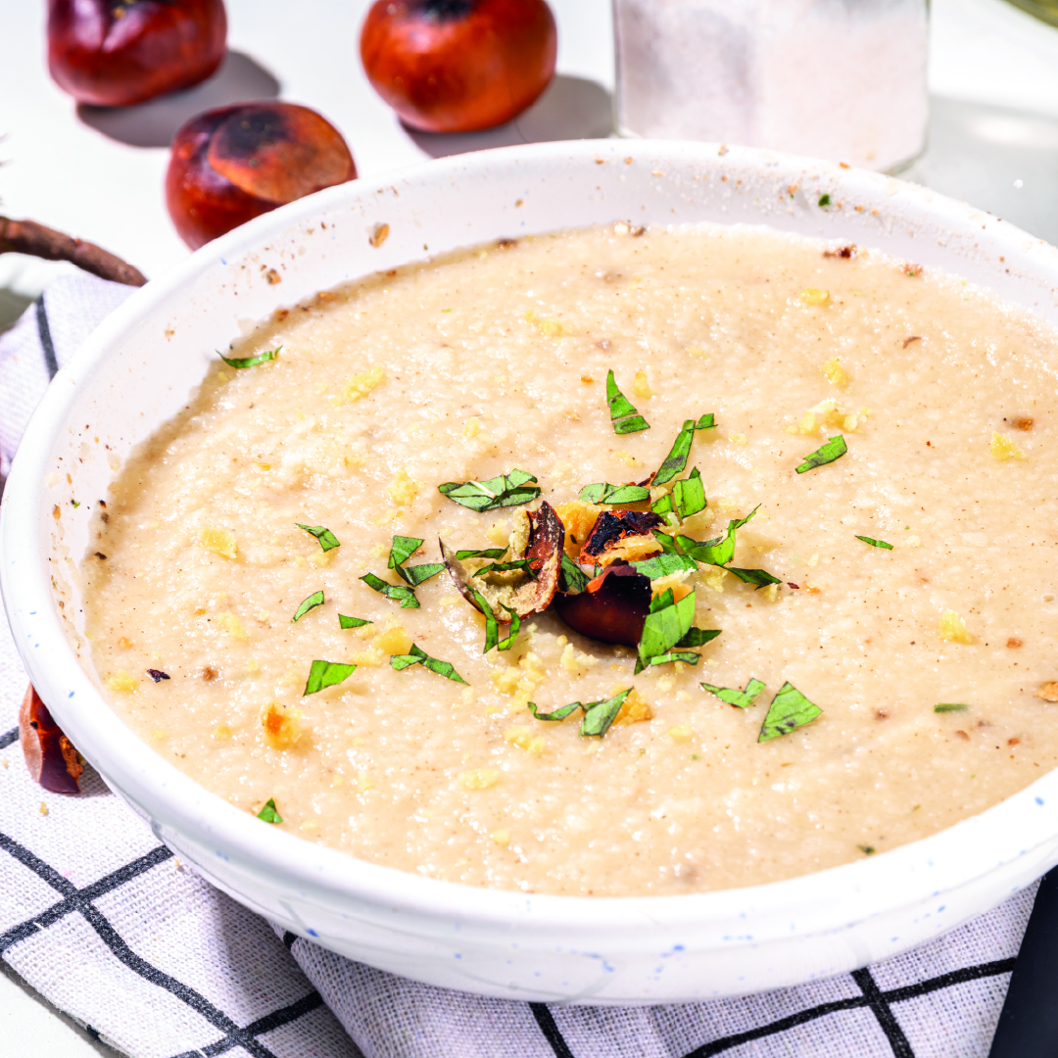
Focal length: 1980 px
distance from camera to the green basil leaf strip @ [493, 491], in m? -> around 0.269 m
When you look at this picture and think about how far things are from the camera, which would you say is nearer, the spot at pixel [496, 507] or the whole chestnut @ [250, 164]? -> the spot at pixel [496, 507]
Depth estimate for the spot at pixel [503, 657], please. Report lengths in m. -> around 0.250 m
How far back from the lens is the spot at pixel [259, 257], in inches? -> around 11.7 in
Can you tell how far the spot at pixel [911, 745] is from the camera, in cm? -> around 23.7 cm
